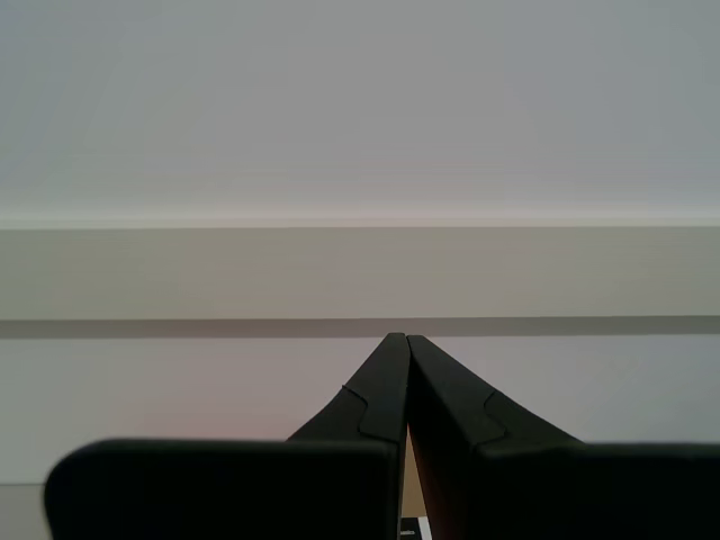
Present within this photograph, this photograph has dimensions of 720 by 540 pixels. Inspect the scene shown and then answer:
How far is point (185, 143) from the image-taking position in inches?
8.65

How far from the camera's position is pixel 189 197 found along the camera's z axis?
0.766ft

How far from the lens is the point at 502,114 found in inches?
8.42

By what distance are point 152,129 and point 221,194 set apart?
4.4 centimetres

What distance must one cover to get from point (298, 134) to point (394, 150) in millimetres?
48

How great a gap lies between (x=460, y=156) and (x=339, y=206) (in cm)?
6.8

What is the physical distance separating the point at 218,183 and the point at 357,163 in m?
0.07

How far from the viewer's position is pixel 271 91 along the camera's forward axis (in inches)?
8.25

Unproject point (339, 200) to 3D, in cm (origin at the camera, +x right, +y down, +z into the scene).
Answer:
(-1.1, -3.7, 23.9)

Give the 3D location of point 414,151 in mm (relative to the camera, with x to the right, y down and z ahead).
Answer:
(28, -60, 225)

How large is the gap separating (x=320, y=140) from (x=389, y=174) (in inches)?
1.57

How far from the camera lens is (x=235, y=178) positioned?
230mm

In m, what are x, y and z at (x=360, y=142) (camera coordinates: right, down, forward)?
(0.001, -0.064, 0.222)

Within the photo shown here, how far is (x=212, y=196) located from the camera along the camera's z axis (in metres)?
0.23

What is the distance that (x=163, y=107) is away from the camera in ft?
0.69

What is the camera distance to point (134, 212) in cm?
23.6

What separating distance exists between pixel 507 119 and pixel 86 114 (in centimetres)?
20.2

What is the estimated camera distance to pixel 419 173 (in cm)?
23.2
